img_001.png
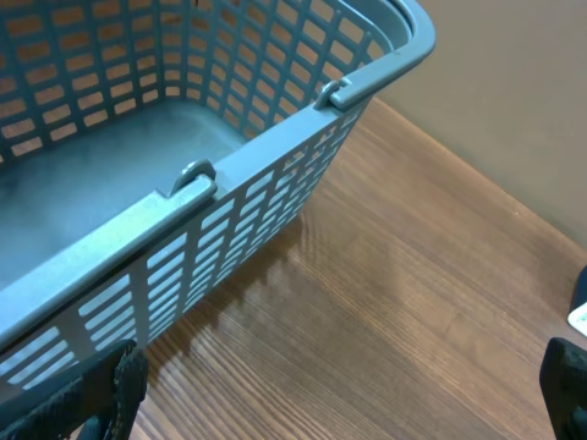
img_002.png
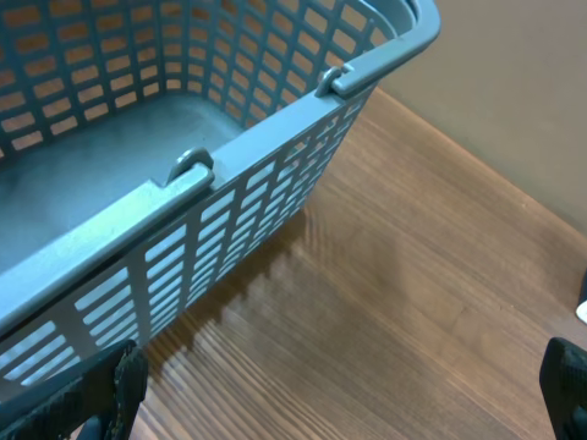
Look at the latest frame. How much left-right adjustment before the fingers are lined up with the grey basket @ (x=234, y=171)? Looks like 4.6 cm left.
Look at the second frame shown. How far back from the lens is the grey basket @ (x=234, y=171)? Estimated at 16.9 cm.
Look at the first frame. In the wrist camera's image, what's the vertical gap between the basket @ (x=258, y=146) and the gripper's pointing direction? Shift 2.0 cm up to line up.
